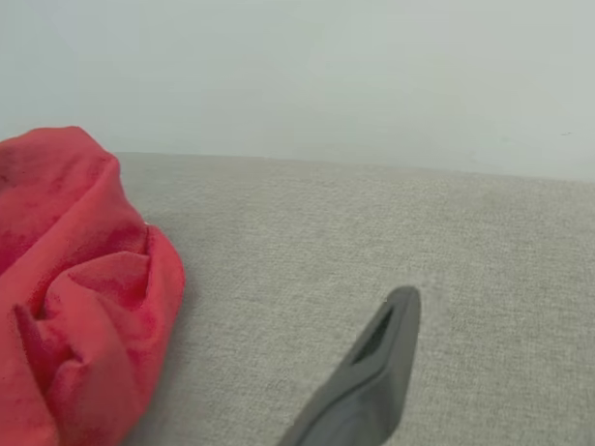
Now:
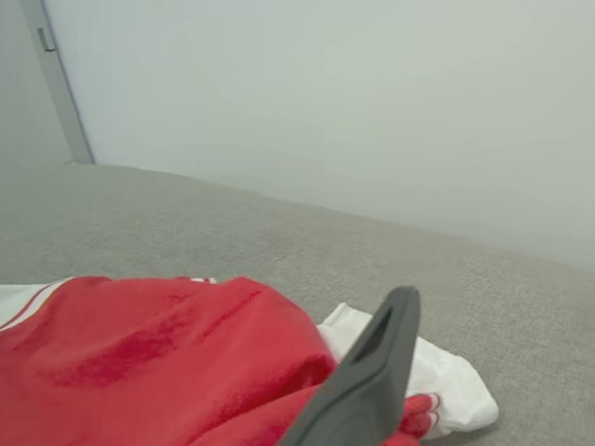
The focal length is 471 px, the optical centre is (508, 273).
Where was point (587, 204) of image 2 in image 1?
[460, 103]
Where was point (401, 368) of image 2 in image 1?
on the gripper
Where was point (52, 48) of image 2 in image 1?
out of view
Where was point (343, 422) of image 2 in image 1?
on the gripper
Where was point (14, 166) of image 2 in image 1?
out of view
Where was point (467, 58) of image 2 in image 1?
out of view
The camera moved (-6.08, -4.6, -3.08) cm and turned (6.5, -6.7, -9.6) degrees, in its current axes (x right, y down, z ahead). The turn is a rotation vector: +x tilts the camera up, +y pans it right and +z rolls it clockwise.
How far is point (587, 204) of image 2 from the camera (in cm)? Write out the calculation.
Match in image 1: (460, 103)
Lens distortion: small
With the camera's turn undone = (460, 103) rotated by (-6.5, 6.7, 9.6) degrees = (539, 160)
Disparity in x = 539 − 587 = -48 px
Pixels from centre = 539 − 508 = 31 px
Depth = (focal length × move right − pixels from centre × move ahead) / disparity = (471 × (-6.08) − 31 × (-3.08)) / (-48) = (-2863.68 − (-95.48)) / (-48) = -2768.2 / (-48) = 57.7 cm
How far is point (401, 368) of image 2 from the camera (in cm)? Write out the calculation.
Match in image 1: it moves with the camera, so can't triangulate
Depth by eye ≈ 9.2 cm
